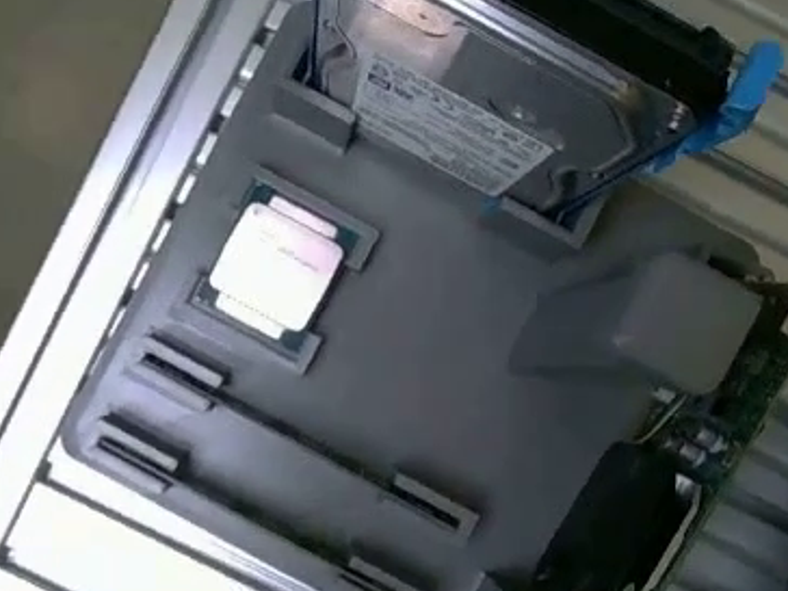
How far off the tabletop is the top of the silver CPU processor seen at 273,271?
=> 0.024m
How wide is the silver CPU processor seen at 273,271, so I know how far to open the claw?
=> 0.043m
